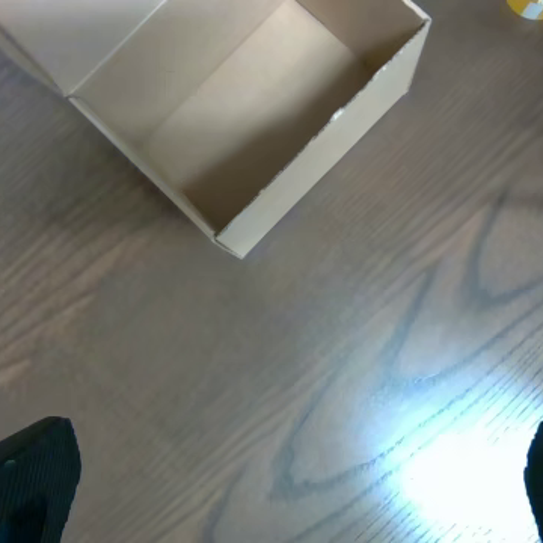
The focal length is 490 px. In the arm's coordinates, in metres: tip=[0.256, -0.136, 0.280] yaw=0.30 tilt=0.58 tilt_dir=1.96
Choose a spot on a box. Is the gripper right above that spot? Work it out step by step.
Box: at (236, 89)
Spot straight below the gripper: (316, 359)
Offset right in the picture ~ -0.068 m
Offset up in the picture ~ 0.221 m
Picture right, in the arm's axes = (cos(yaw), sin(yaw)) = (cos(0.30), sin(0.30)) = (0.955, 0.296)
Picture up, in the arm's axes = (-sin(yaw), cos(yaw)) = (-0.296, 0.955)
Move = offset right * picture right + offset up * picture up = -0.068 * (0.955, 0.296) + 0.221 * (-0.296, 0.955) = (-0.130, 0.191) m
Goal = tip + move = (0.256, -0.136) + (-0.130, 0.191) = (0.126, 0.055) m
Distance to move = sqrt((-0.130)**2 + 0.191**2) = 0.231 m
Lined up (within 0.02 m)? 0.231 >= 0.02, so no
